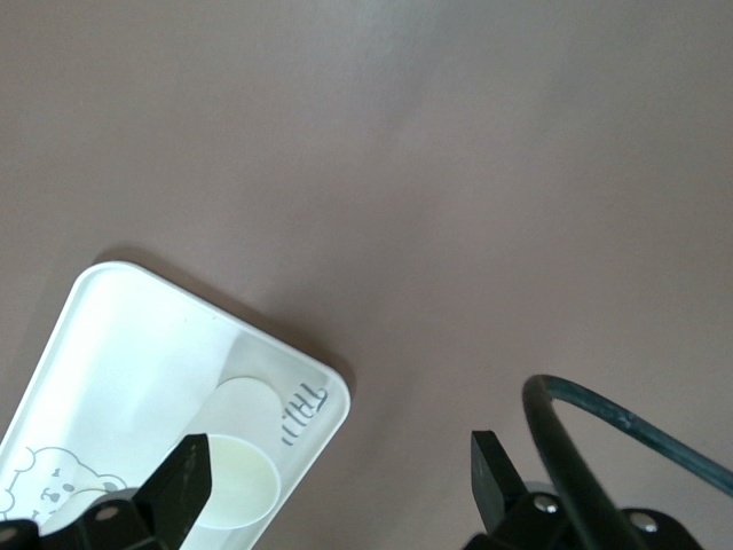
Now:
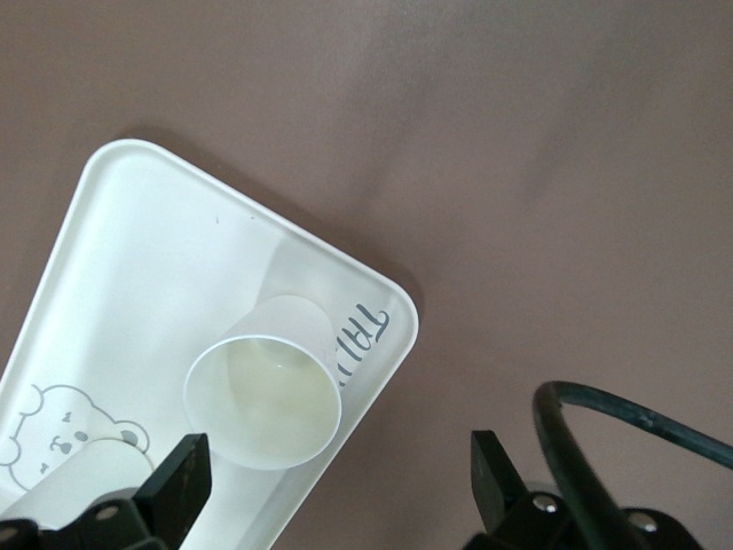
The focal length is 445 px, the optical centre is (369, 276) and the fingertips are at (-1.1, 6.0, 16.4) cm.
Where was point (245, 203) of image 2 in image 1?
[207, 309]
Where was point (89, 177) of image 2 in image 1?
[78, 290]
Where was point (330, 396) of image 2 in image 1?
[270, 473]
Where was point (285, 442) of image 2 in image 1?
[236, 506]
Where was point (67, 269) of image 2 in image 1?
[57, 361]
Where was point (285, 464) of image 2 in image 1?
[233, 525]
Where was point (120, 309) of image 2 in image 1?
[103, 389]
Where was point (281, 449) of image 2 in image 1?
[232, 513]
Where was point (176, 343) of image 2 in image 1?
[151, 413]
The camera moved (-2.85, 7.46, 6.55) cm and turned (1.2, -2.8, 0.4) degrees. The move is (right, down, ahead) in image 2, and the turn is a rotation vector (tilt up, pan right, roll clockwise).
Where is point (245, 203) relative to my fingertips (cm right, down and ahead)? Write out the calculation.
Same point in image 1: (207, 309)
Lens distortion: small
Without the rotation = (207, 309) rotated by (-1.2, 2.8, -0.4) degrees = (231, 319)
Shift in y = 319 − 203 = 116 px
Pixels from centre = 319 − 276 = 43 px
Depth = (focal length × move down − pixels from centre × move ahead) ÷ shift = (445 × 7.46 − 43 × 6.55) ÷ 116 = (3319.7 − 281.65) ÷ 116 = 3038.05 ÷ 116 = 26.2 cm
Right of the camera = (x − centre x) × depth ÷ focal length = (245 − 369) × 26.2 ÷ 445 = -7.3 cm
Down from the camera = (y − centre y) × depth ÷ focal length = (203 − 276) × 26.2 ÷ 445 = -4.3 cm
From the fingertips = (right, down, depth) − fingertips = (-7.3, -4.3, 26.2) − (-1.1, 6.0, 16.4) = (-6.2, -10.3, 9.8) cm
Between the fingers? no
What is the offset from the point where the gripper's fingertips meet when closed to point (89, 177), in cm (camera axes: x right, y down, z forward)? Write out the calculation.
Same point in image 1: (78, 290)
Lens distortion: small
Without the rotation = (78, 290) rotated by (-1.2, 2.8, -0.4) degrees = (108, 301)
Shift in y = 301 − 177 = 124 px
Pixels from centre = 301 − 276 = 25 px
Depth = (focal length × move down − pixels from centre × move ahead) ÷ shift = (445 × 7.46 − 25 × 6.55) ÷ 124 = (3319.7 − 163.75) ÷ 124 = 3155.95 ÷ 124 = 25.5 cm
Right of the camera ≈ -16.2 cm
Down from the camera ≈ -5.8 cm
From the fingertips = (right, down, depth) − fingertips = (-16.2, -5.8, 25.5) − (-1.1, 6.0, 16.4) = (-15.1, -11.8, 9.1) cm
Between the fingers? no
